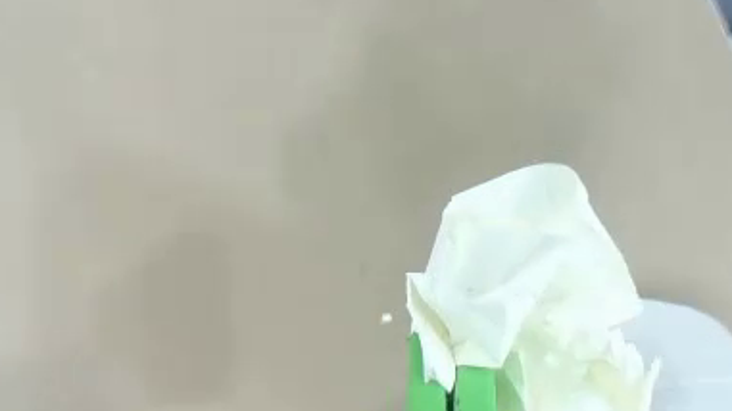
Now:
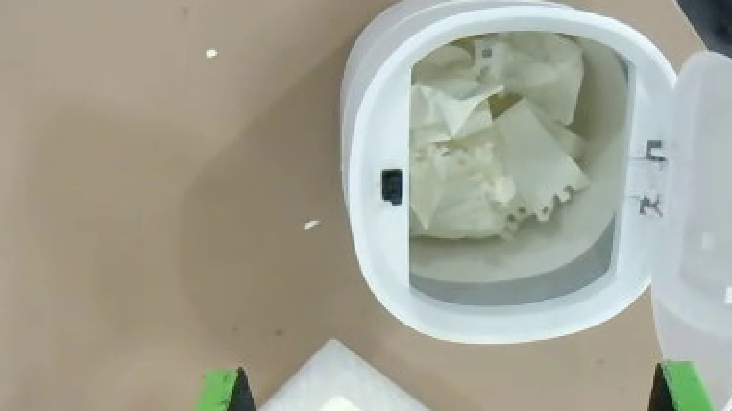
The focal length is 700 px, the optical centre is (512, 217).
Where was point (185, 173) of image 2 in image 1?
out of view
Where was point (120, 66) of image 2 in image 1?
[277, 308]
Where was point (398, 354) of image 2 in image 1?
out of view
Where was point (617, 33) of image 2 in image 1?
out of view
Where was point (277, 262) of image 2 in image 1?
out of view
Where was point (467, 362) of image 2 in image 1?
out of view
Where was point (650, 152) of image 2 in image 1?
out of view
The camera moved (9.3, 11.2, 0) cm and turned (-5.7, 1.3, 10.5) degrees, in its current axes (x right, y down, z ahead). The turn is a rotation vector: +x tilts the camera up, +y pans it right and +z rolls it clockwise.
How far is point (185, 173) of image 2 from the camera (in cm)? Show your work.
Match in image 1: out of view, so can't triangulate
Depth ~ 35.1 cm
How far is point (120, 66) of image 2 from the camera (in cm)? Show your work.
Match in image 1: (277, 308)
Lens distortion: too large to triangulate
Depth ~ 32.1 cm
